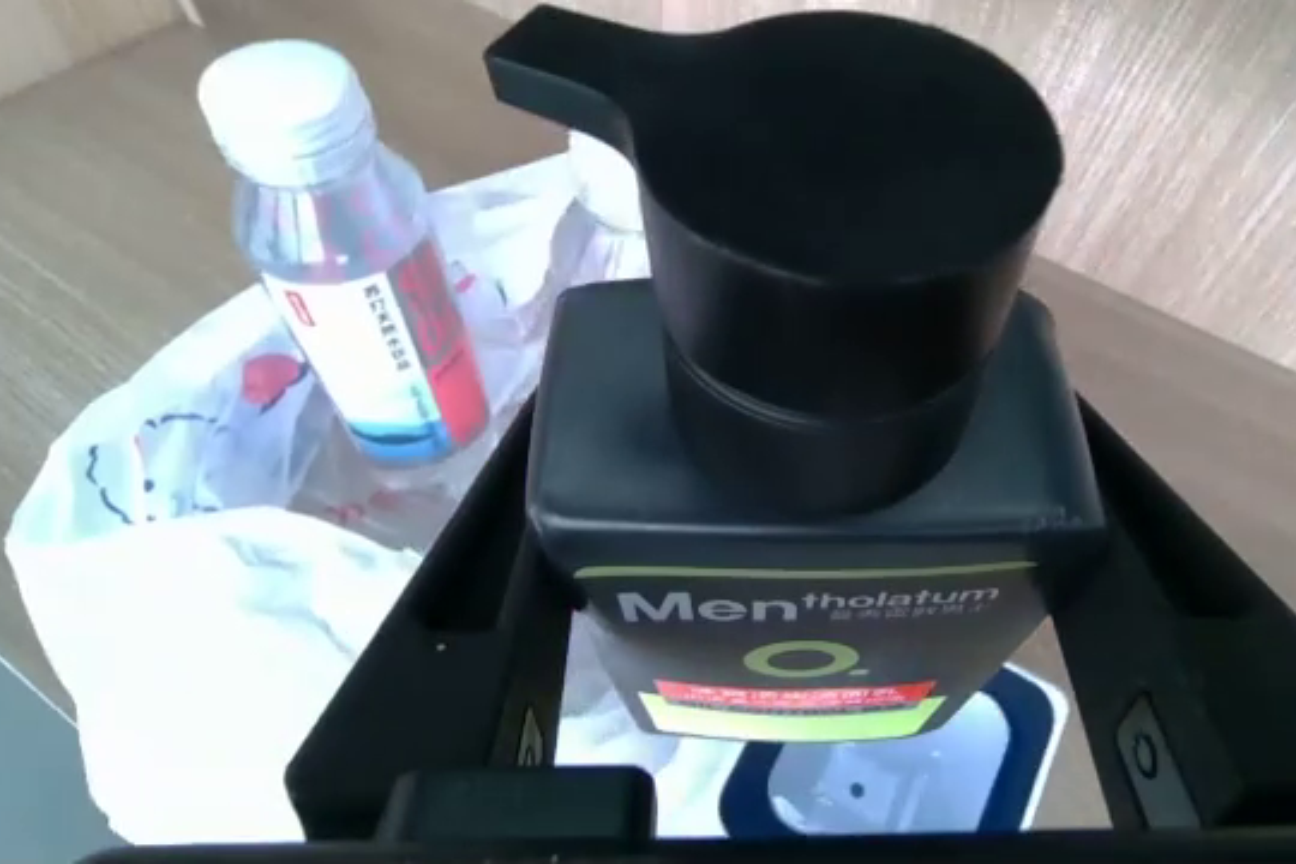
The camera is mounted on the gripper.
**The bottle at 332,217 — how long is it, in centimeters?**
13.5 cm

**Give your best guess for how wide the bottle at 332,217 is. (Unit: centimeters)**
4.7 cm

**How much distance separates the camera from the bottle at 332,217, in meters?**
0.193 m

